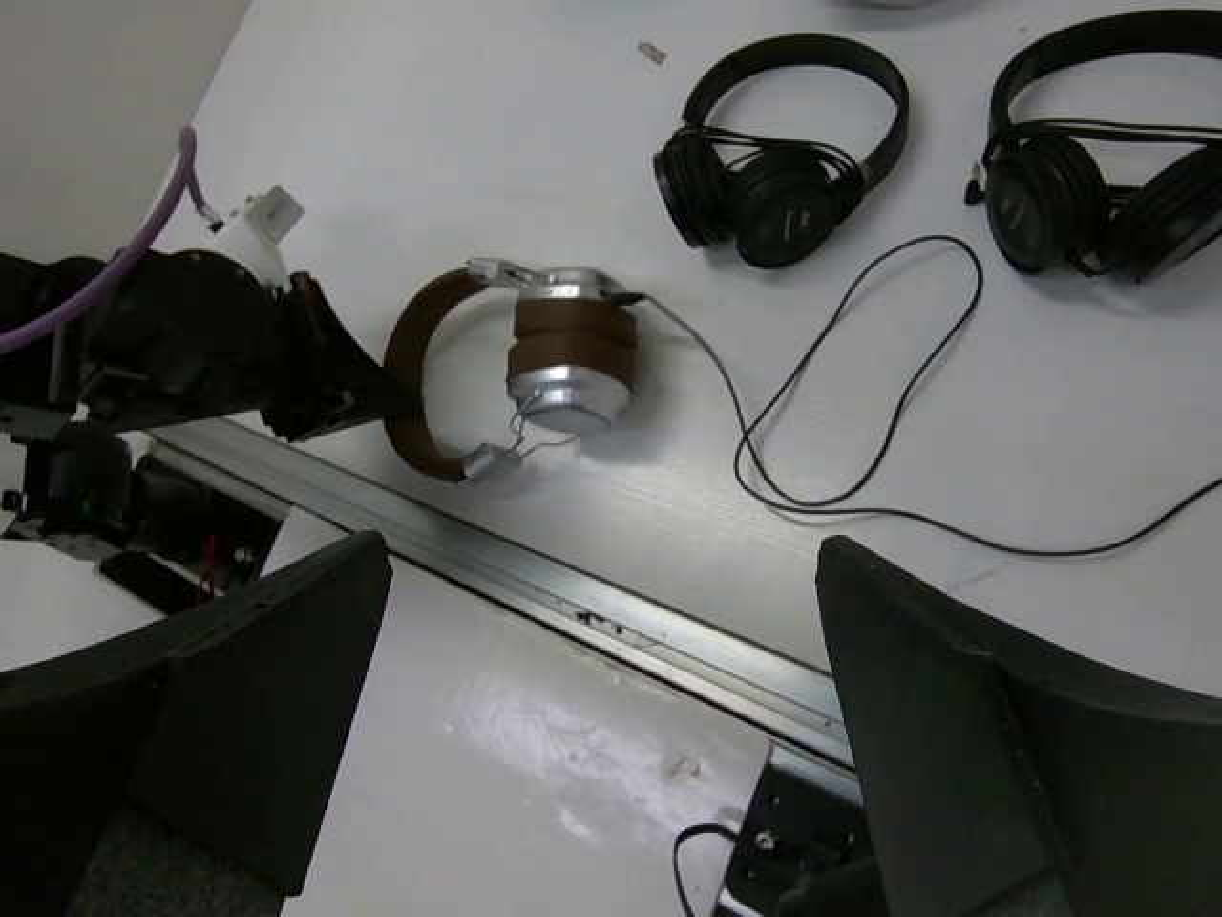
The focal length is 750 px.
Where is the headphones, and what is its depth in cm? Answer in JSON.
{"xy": [791, 190], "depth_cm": 42.6}
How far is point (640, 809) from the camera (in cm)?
42.2
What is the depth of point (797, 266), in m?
0.479
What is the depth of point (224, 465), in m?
0.649
